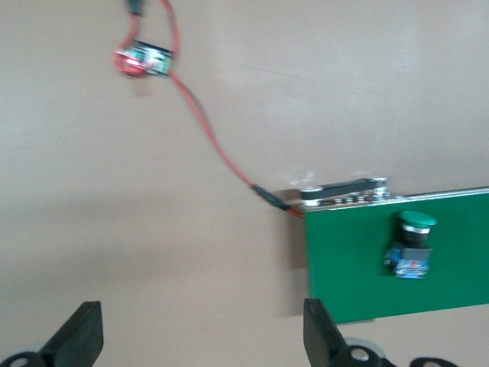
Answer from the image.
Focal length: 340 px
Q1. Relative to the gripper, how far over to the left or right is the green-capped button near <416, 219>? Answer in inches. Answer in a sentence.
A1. Lining my fingers up with the green-capped button near <416, 219> takes a sideways move of 9.5 in right.

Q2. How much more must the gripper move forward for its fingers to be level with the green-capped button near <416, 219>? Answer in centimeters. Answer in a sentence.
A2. The forward offset of the green-capped button near <416, 219> from the gripper's fingertips along the gripper's pointing direction is 24.9 cm.

